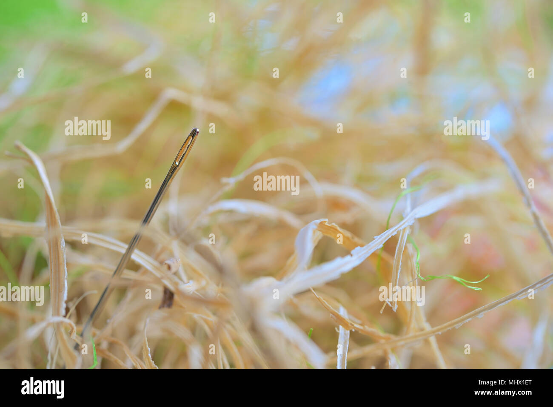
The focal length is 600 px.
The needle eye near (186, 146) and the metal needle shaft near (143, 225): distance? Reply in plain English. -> ~1.4 centimeters
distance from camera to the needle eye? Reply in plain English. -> The camera is 9.6 centimeters from the needle eye.
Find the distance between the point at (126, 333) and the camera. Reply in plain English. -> 13.8 centimeters or so.
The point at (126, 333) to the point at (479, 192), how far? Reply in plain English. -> Best guess: 9.0 centimeters.
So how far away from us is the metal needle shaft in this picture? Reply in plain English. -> 9.4 centimeters, roughly.
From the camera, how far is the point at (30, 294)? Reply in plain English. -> It's about 14.0 centimeters away.
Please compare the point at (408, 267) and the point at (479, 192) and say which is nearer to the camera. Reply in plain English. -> Pretty sure it's the point at (408, 267).
